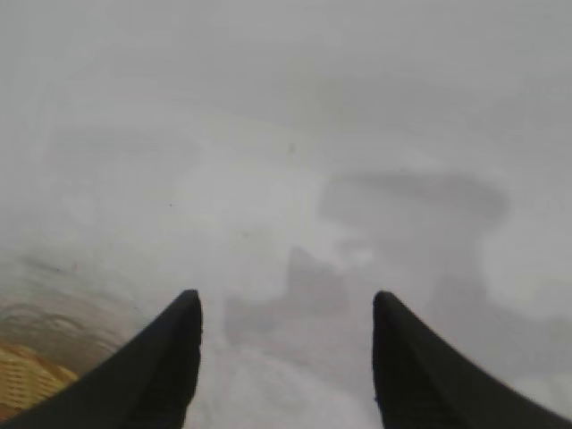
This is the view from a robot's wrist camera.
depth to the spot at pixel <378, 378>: 0.114 meters
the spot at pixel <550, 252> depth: 0.192 meters
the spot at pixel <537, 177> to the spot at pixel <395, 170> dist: 0.059 meters
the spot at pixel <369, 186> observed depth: 0.214 meters
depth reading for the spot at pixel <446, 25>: 0.213 meters
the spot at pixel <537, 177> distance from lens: 0.196 meters
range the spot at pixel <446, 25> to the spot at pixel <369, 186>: 0.082 meters
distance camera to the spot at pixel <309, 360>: 0.214 meters
